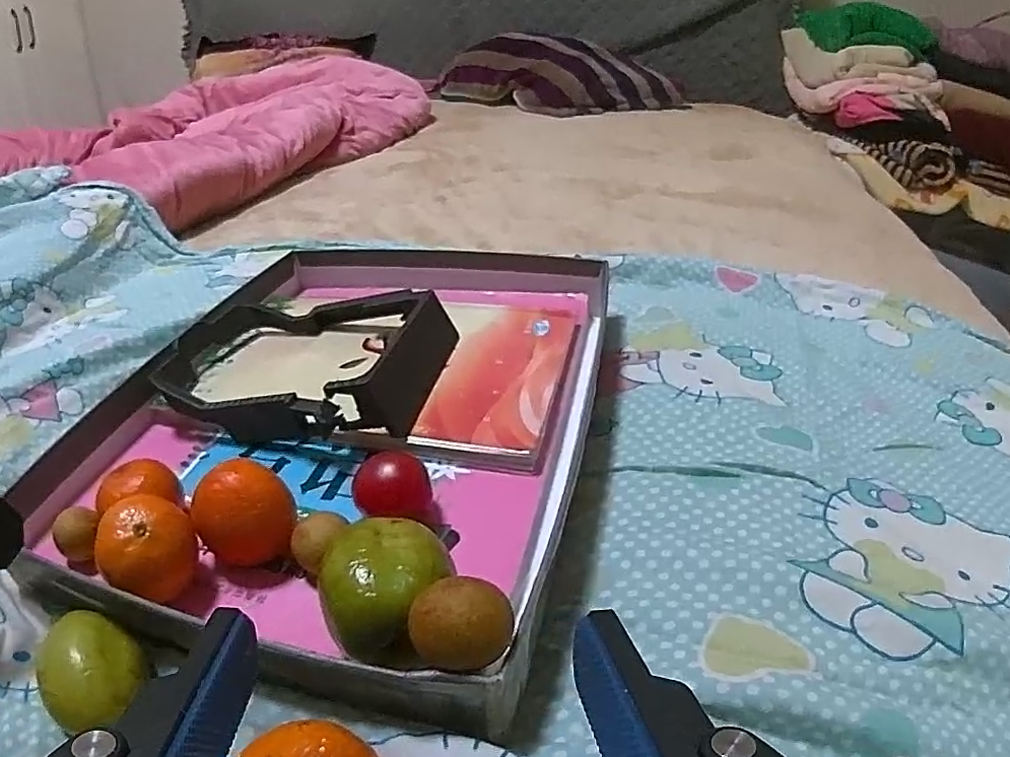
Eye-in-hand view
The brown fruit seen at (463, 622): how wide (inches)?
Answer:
1.1 in
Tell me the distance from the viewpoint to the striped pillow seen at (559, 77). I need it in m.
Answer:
1.210 m
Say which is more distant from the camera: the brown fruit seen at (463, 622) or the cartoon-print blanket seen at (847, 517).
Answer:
The cartoon-print blanket
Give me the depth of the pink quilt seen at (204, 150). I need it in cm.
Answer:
67.5 cm
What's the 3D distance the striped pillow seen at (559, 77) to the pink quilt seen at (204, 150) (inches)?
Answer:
36.5 in
